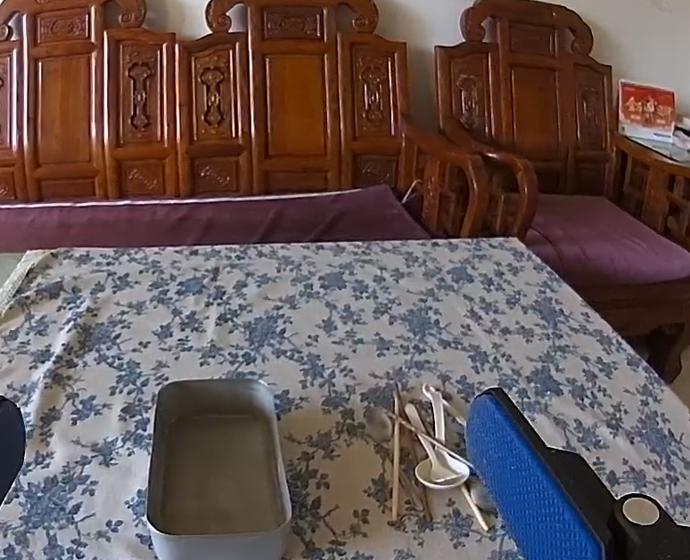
Q1. Which is farther away in this picture, the point at (331, 63) or the point at (685, 273)? Answer in JSON.
A1. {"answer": "point at (331, 63)"}

Q2. Which is farther away in this picture, the point at (9, 329) or the point at (26, 219)? Answer in JSON.
A2. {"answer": "point at (26, 219)"}

Q3. Which is farther away in this picture, the point at (625, 132) or the point at (90, 169)? Answer in JSON.
A3. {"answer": "point at (625, 132)"}

Q4. Guess how far the point at (349, 84) is from the lens. Give it in feet. Answer in JSON.
A4. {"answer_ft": 5.2}

